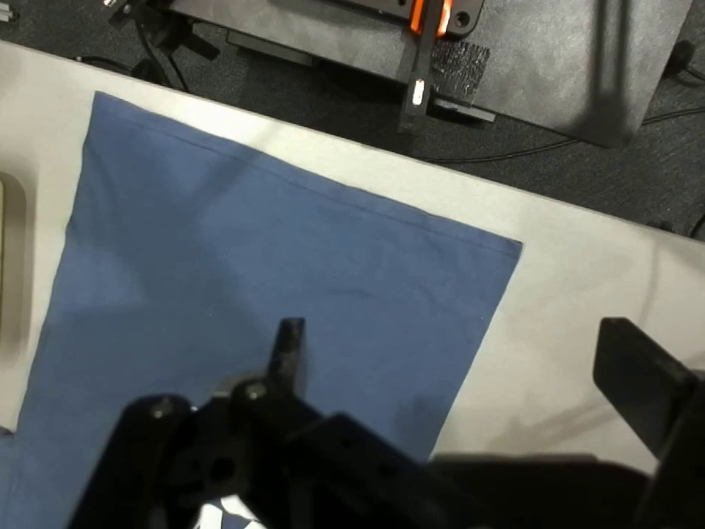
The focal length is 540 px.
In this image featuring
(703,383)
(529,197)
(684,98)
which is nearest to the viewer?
(703,383)

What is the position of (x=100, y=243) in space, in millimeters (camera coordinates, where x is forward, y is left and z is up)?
(574, 270, 22)

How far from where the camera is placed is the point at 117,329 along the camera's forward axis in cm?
58.7

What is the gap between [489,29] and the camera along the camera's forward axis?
0.458m

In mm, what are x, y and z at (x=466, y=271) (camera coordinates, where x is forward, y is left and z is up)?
(544, -115, -7)

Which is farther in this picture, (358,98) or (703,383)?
(358,98)

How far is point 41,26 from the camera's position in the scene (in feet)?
4.265

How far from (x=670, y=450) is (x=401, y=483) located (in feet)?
0.150

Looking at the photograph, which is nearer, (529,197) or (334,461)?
(334,461)

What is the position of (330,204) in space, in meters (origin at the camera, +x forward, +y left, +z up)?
(0.546, 0.023, 0.061)

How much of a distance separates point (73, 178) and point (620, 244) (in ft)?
1.839

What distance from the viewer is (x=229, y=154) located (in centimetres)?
54.7

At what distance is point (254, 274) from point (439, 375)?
0.220m

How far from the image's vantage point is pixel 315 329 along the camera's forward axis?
0.566 meters

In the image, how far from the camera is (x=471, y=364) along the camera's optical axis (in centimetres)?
55.9

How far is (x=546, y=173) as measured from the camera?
1225 mm

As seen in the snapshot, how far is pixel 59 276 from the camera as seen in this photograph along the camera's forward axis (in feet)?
1.916

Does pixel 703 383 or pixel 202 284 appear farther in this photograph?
pixel 202 284

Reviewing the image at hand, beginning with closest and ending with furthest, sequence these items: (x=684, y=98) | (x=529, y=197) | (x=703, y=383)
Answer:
(x=703, y=383), (x=529, y=197), (x=684, y=98)

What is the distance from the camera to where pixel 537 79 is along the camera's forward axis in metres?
0.460

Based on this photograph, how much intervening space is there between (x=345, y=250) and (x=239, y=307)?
130mm

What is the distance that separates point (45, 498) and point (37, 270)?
0.898 feet

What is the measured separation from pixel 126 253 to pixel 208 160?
5.29 inches
